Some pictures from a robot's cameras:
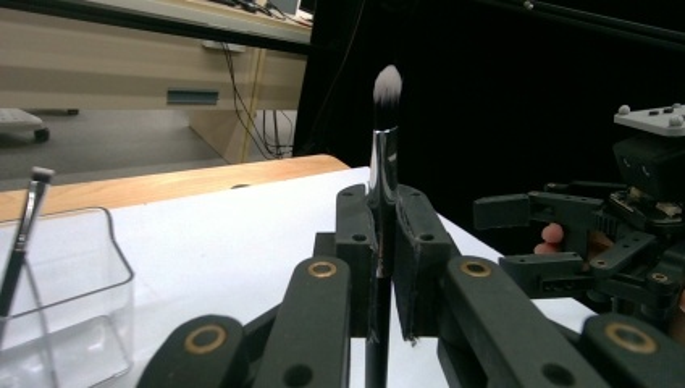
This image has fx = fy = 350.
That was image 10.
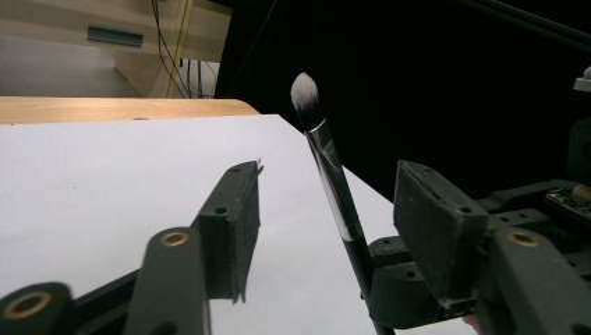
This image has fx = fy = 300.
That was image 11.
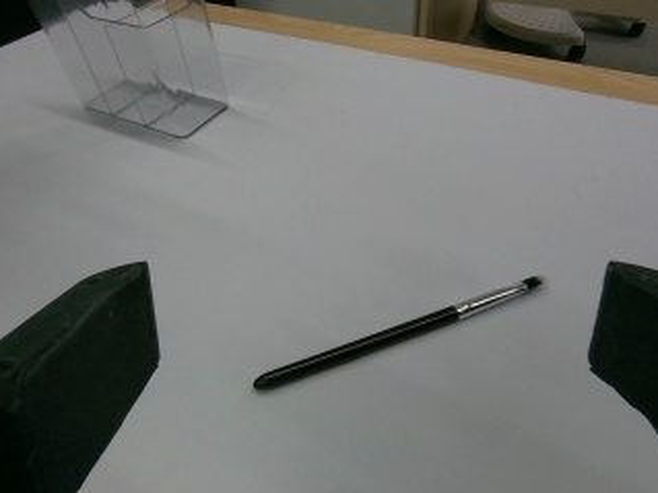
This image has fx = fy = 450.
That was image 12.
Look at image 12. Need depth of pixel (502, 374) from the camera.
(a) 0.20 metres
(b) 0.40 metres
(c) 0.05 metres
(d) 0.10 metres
a
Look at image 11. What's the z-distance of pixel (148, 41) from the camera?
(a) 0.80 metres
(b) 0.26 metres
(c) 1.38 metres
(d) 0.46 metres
c
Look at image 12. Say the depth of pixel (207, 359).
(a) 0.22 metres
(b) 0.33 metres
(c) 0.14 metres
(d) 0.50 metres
a
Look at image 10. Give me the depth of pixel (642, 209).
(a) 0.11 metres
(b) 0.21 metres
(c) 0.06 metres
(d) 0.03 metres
b
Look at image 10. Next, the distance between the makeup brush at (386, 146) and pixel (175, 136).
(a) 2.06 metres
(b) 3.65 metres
a
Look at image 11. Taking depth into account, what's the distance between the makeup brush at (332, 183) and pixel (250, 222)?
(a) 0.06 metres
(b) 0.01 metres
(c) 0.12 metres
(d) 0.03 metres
d
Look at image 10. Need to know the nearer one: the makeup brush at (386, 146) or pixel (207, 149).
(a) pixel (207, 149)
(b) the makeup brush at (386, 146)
b
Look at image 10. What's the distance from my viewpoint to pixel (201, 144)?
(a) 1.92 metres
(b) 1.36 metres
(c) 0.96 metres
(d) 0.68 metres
a
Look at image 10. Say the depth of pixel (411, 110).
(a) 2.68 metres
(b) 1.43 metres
b
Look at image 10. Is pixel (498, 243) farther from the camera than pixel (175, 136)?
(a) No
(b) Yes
a
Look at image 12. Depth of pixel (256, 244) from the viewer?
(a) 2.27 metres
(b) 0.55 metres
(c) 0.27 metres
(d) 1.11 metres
c
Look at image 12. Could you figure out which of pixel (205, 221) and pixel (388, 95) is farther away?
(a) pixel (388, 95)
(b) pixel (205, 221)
a
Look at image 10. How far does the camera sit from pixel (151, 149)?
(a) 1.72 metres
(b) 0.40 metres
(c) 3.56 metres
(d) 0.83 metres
a
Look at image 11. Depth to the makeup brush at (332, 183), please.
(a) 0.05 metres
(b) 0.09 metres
b
